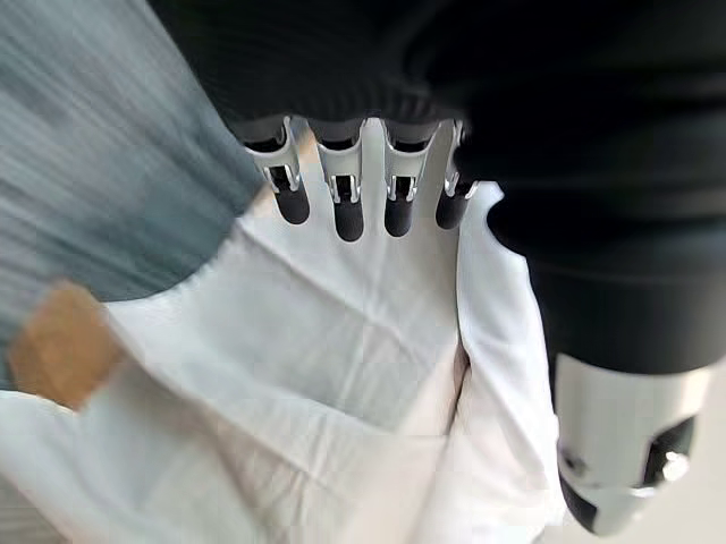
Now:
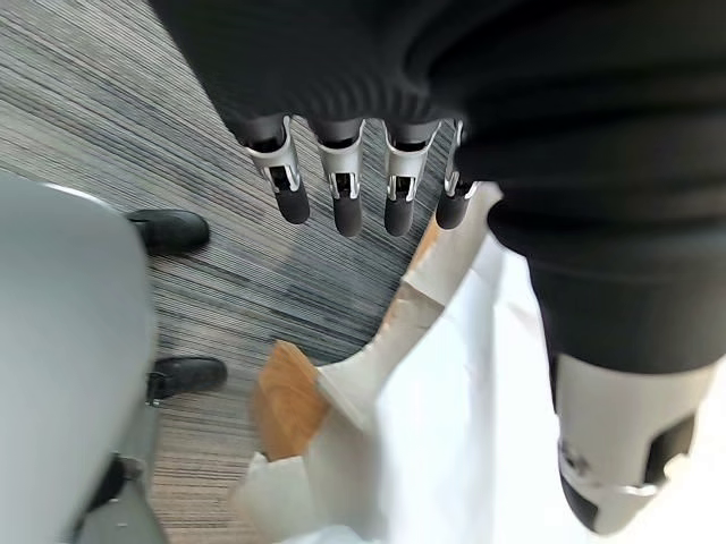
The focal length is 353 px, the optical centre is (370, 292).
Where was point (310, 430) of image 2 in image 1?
[92, 381]
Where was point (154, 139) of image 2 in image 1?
out of view
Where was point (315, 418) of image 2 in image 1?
[101, 368]
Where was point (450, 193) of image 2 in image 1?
on the gripper
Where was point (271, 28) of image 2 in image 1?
on the gripper
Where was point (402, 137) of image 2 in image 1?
on the gripper
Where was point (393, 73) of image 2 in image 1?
on the gripper
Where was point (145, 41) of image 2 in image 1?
out of view
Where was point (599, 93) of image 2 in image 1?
on the gripper
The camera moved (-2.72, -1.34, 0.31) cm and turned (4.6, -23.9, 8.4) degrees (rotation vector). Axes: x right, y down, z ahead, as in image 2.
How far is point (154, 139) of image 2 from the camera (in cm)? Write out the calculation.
Match in image 1: out of view, so can't triangulate
Depth by eye ≈ 51.2 cm
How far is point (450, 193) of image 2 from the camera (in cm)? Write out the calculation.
Match in image 1: it moves with the camera, so can't triangulate
Depth by eye ≈ 15.9 cm
